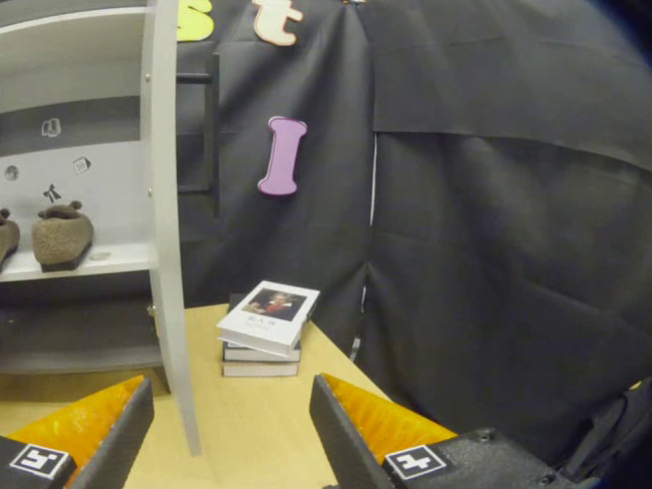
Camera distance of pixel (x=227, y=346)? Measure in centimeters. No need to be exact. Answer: 60 cm
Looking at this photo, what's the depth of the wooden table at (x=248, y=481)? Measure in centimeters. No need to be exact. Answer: 34 cm
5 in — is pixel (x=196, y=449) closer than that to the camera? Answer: No
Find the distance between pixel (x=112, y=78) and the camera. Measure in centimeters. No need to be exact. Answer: 49 cm
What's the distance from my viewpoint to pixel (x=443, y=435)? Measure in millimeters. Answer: 86 mm
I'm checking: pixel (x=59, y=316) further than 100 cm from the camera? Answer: No
